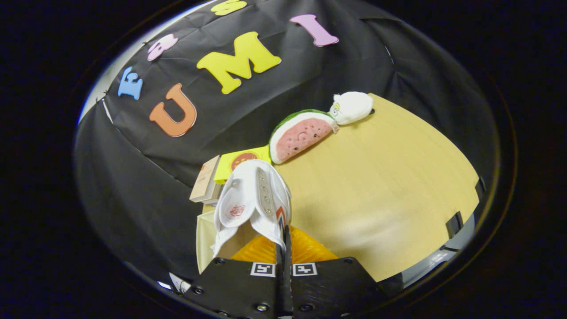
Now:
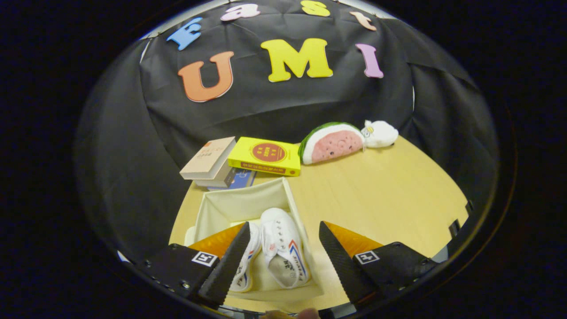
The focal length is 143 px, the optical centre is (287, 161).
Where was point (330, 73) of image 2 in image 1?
[278, 60]
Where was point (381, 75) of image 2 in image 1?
[335, 40]
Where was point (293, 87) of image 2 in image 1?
[248, 89]
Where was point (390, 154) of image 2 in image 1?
[368, 127]
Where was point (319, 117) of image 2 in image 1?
[288, 107]
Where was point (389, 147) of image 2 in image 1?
[366, 118]
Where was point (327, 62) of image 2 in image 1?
[268, 51]
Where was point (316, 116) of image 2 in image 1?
[284, 108]
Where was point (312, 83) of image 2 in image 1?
[265, 77]
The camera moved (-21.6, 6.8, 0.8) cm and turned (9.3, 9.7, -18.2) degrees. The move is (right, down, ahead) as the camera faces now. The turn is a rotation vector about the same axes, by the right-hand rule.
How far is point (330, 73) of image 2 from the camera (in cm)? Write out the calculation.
Match in image 1: (278, 60)
Lens distortion: too large to triangulate
Estimated depth ~ 61.2 cm
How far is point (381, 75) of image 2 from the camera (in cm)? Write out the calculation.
Match in image 1: (335, 40)
Lens distortion: too large to triangulate
Estimated depth ~ 59.4 cm
